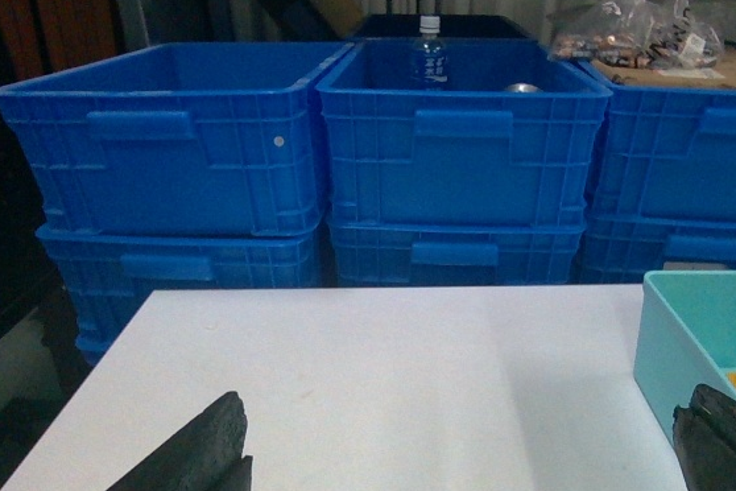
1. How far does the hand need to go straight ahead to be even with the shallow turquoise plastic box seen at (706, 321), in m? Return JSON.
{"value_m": 0.303}
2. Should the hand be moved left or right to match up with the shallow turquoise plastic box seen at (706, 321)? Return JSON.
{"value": "right"}
